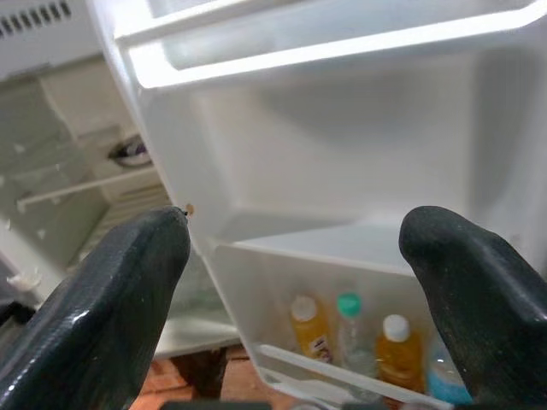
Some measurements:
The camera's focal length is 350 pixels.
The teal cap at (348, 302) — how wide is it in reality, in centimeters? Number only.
3.2
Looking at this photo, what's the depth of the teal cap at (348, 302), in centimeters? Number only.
45.5
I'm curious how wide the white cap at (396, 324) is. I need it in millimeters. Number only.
31
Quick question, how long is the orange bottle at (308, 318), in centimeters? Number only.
10.3
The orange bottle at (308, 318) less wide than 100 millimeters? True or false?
True
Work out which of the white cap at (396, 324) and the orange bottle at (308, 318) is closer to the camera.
white cap
